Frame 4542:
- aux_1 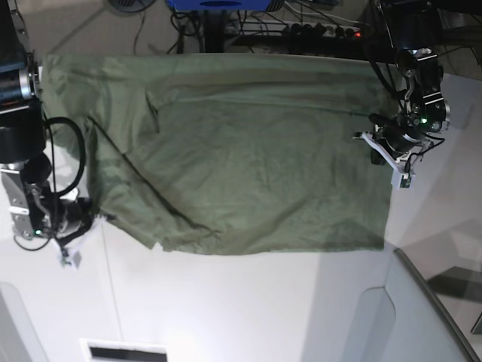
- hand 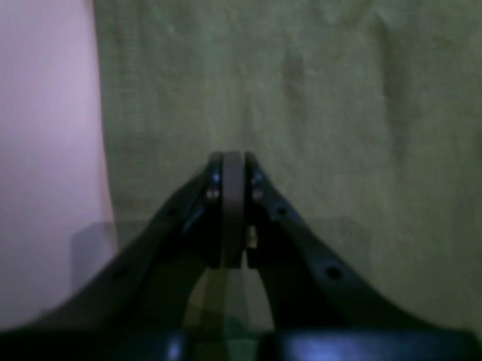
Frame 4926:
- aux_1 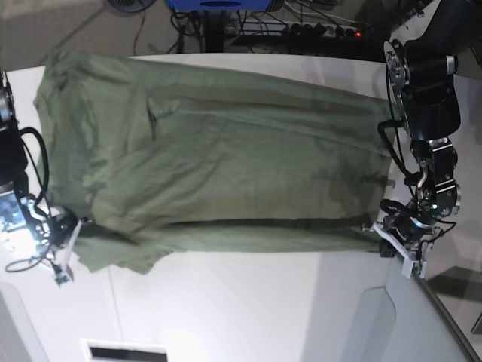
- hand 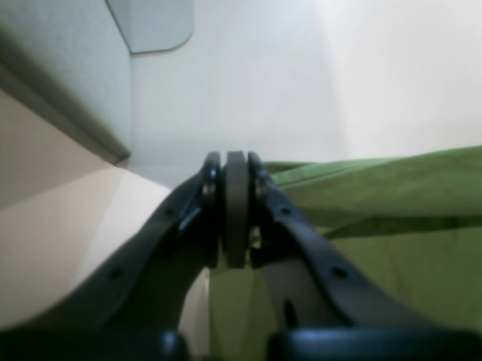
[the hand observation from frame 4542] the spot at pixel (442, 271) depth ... 13.5cm.
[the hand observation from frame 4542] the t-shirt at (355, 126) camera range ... 13.2cm.
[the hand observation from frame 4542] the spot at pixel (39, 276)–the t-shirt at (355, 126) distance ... 16.5cm.
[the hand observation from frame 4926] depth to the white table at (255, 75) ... 23.6cm.
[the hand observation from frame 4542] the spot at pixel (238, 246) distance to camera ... 10.3cm.
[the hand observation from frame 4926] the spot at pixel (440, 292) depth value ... 18.5cm.
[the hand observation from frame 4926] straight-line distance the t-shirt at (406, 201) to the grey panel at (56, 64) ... 21.4cm.
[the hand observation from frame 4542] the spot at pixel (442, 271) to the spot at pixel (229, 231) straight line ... 11.2cm.
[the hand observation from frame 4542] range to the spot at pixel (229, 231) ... 10.0cm.
